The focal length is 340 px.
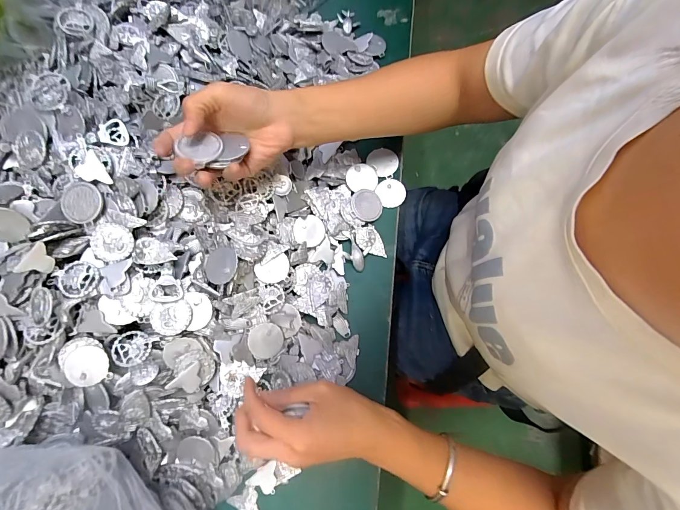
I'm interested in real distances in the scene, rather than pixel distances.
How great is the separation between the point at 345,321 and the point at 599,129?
28.1 centimetres

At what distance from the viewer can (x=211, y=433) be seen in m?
0.34

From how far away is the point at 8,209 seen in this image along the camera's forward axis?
1.030ft

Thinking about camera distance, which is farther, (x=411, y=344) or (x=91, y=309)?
(x=411, y=344)

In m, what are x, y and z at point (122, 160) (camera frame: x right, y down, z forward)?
(-0.225, -0.098, 0.355)

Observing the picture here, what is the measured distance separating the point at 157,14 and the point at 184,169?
0.27 m

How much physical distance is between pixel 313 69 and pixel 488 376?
1.528 ft

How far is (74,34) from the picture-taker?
15.09 inches

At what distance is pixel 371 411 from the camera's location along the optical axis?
0.959ft

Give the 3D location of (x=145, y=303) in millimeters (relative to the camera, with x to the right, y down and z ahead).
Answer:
(-190, 47, 335)

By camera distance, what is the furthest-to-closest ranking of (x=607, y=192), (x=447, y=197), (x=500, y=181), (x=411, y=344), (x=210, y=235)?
(x=447, y=197) → (x=411, y=344) → (x=210, y=235) → (x=500, y=181) → (x=607, y=192)

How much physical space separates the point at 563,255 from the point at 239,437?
278mm

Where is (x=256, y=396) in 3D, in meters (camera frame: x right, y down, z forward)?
(-0.070, 0.119, 0.288)

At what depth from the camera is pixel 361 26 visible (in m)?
0.51

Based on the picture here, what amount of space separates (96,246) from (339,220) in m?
0.25

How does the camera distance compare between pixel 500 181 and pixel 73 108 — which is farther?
pixel 73 108

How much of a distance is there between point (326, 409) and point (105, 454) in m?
0.19

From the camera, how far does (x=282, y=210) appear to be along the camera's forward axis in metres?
0.39

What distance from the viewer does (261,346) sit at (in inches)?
14.39

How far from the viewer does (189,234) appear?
37.3 cm

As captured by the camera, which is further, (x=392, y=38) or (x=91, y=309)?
(x=392, y=38)

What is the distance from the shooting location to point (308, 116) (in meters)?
0.34

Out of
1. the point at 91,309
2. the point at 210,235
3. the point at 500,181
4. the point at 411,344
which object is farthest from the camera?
the point at 411,344
